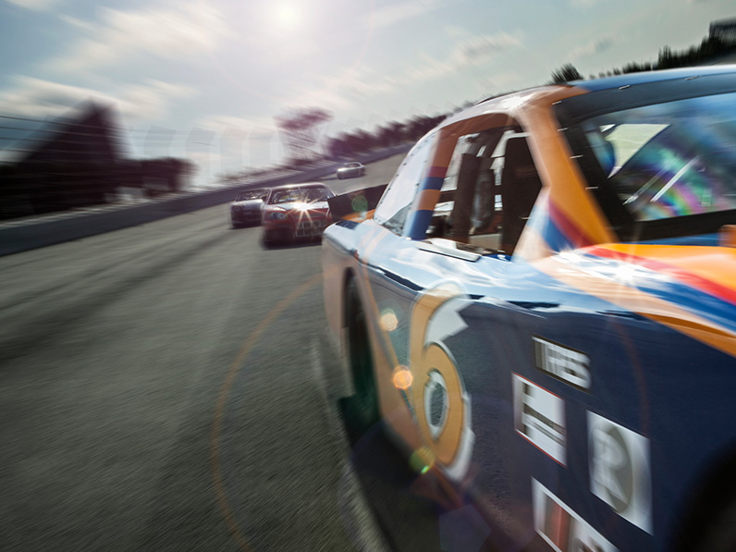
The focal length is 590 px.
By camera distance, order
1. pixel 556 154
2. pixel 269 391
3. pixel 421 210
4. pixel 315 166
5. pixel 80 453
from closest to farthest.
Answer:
pixel 556 154, pixel 421 210, pixel 80 453, pixel 269 391, pixel 315 166

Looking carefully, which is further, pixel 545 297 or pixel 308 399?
pixel 308 399

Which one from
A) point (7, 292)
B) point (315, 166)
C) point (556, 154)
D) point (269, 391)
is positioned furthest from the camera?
point (315, 166)

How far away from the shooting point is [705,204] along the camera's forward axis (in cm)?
148

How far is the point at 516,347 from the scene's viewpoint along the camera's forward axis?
1368 millimetres

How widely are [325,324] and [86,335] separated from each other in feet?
7.88

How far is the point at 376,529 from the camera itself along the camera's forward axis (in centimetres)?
216

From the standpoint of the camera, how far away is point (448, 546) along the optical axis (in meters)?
1.95

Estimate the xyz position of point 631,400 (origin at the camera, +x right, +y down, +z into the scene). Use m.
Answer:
(0.46, 0.22, 1.01)

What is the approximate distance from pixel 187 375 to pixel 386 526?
8.15 ft

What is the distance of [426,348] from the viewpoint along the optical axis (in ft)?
6.43

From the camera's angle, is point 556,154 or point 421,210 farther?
point 421,210

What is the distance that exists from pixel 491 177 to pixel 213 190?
29.8 meters

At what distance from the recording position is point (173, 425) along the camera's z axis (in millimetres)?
3343

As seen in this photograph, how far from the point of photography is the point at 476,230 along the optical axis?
2.39 m

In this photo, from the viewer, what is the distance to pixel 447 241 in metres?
2.18

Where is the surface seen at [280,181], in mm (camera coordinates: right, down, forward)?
(-5695, -6153, 38393)

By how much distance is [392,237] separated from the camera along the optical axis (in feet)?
8.79

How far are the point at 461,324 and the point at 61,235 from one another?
17.8m

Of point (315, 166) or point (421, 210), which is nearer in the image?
point (421, 210)

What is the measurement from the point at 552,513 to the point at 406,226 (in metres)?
1.49

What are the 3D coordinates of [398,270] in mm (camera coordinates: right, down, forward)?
(121, -22, 2295)

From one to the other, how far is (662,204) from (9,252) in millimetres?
16109
